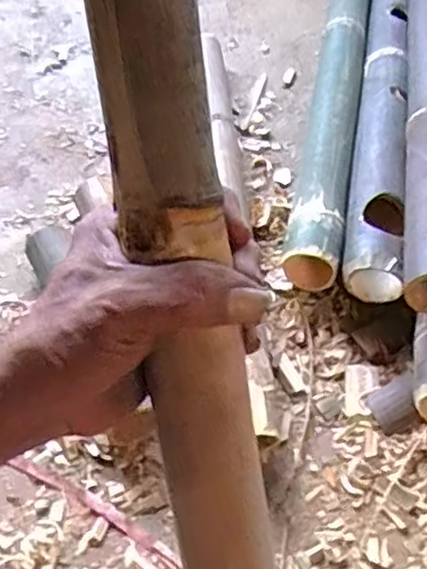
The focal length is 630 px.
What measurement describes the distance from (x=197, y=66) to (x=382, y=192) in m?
0.483

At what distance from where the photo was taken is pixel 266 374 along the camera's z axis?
2.010ft

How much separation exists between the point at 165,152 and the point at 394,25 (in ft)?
2.662

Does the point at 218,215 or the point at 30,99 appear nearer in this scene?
the point at 218,215

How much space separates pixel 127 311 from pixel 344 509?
397mm

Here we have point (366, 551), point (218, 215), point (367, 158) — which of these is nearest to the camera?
point (218, 215)

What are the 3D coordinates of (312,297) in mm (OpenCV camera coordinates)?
(110, 13, 710)

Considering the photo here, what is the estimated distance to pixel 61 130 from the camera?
86.1 centimetres

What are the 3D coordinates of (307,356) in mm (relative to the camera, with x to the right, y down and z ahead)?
(97, 74, 667)

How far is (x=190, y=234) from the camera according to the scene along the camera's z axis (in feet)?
0.899

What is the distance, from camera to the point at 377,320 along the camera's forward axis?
682mm

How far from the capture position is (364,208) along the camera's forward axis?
697 mm

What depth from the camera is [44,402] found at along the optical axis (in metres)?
0.282

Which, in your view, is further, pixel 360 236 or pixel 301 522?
pixel 360 236

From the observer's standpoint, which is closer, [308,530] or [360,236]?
[308,530]

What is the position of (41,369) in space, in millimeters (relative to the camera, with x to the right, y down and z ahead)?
(-73, 36, 272)

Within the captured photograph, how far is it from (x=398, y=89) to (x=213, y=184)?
62.0 centimetres

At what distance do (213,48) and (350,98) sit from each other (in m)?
0.247

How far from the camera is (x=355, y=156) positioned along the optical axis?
75.3cm

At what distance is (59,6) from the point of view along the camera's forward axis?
1.033 metres

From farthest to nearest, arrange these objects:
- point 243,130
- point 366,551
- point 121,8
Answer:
point 243,130, point 366,551, point 121,8

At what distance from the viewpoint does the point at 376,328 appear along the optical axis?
679mm

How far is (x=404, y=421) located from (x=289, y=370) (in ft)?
0.389
